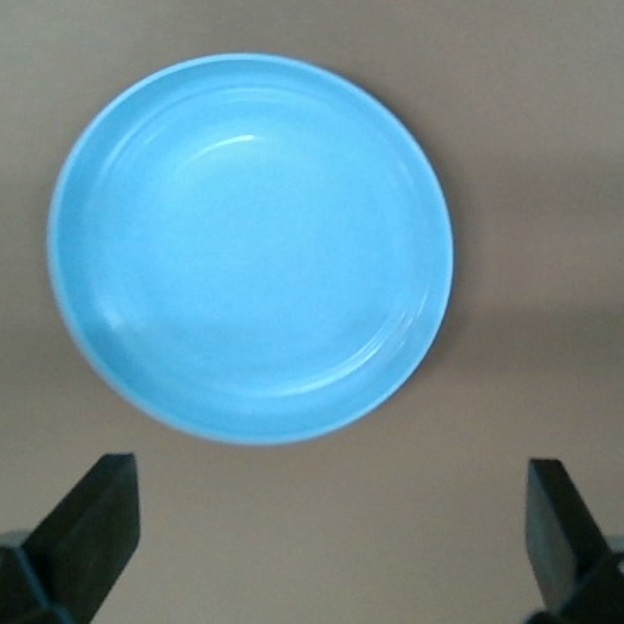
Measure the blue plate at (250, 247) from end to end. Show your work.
Real size ≈ 20.1 cm
Opposite edges: (48, 248), (452, 248)
Apparent size = 452 - 48 = 404 px
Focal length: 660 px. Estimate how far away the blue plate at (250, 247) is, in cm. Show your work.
Depth = focal length · real size / apparent size = 660 · 20.1 / 404 = 32.8 cm
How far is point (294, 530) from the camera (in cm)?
38.3
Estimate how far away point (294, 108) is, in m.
0.323
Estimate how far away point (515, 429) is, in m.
0.368
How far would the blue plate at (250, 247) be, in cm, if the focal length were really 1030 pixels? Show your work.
Depth = focal length · real size / apparent size = 1030 · 20.1 / 404 = 51.2 cm
